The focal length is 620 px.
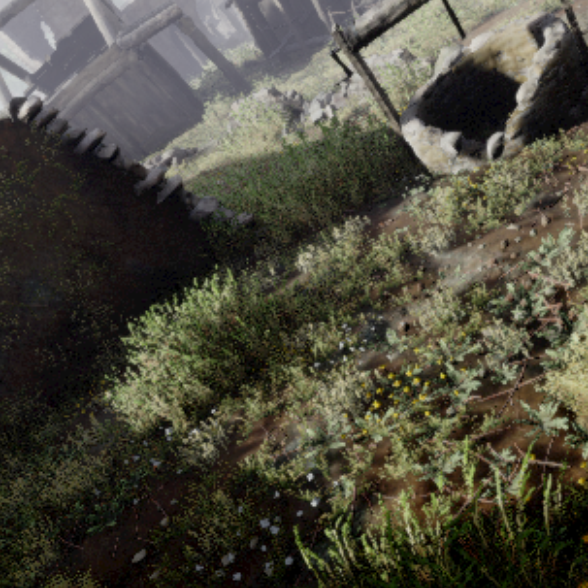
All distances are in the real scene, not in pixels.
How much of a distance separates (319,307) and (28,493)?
3.06m

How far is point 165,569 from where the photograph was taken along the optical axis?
3.73 metres

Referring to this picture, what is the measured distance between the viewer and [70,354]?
24.0ft

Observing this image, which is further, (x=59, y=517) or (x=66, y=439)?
(x=66, y=439)

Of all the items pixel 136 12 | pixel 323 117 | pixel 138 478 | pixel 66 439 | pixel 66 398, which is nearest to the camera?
pixel 138 478

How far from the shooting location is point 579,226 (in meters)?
4.87

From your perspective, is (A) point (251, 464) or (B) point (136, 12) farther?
(B) point (136, 12)

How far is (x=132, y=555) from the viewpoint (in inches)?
165

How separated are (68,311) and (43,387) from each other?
3.01 ft

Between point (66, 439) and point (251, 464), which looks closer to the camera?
point (251, 464)

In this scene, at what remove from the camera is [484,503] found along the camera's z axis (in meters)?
3.03

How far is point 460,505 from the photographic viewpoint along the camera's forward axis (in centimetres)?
309

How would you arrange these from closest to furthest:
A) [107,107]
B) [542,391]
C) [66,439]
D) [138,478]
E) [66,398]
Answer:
[542,391], [138,478], [66,439], [66,398], [107,107]

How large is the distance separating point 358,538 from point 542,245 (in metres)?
2.81

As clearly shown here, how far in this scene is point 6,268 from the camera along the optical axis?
24.6 ft

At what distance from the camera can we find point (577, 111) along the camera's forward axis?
650 centimetres

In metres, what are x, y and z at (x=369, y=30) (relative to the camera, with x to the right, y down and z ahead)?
(0.83, -2.68, 6.95)

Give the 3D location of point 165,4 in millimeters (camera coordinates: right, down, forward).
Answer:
(-4539, -10314, 25262)

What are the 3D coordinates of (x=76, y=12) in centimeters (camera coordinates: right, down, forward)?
(-1405, -1801, 4588)

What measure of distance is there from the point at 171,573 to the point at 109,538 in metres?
1.01

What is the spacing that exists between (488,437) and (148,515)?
260cm

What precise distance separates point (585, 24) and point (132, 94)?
18043 mm

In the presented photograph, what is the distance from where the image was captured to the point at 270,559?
3511 millimetres
